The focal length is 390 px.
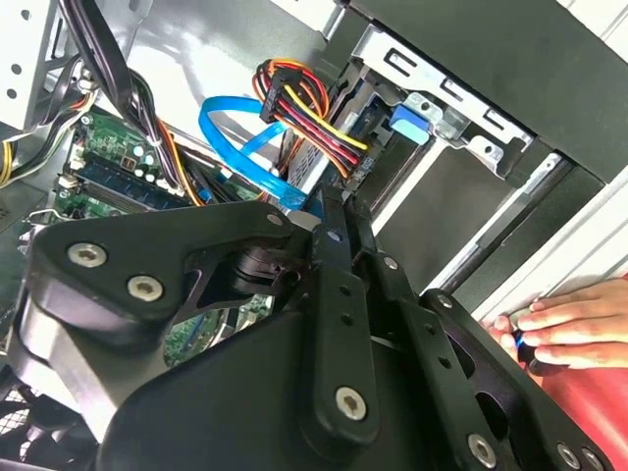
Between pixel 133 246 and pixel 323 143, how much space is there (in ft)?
0.357

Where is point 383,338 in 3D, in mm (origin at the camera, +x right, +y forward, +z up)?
(19, 106, -29)

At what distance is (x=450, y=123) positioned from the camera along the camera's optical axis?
0.166 meters

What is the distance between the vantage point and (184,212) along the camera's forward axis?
0.097m

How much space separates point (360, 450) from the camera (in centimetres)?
6.1

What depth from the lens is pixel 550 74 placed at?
0.140 metres

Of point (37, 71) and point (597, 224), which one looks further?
point (597, 224)

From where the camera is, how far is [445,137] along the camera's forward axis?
0.170 meters

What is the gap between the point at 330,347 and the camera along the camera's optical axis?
7.3cm

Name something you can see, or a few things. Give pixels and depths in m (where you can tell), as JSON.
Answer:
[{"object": "blue flat cable", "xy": [227, 151]}, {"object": "disk", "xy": [536, 361], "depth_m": 0.409}]

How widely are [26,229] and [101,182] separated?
81mm

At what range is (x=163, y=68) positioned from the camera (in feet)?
0.974

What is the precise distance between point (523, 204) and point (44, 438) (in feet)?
1.280

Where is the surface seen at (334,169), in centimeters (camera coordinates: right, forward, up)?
(1.0, 18.4, 3.0)

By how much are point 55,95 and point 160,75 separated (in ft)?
0.304

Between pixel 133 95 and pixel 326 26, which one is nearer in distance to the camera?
pixel 326 26

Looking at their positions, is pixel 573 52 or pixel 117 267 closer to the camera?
pixel 117 267

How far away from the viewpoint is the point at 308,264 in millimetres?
108
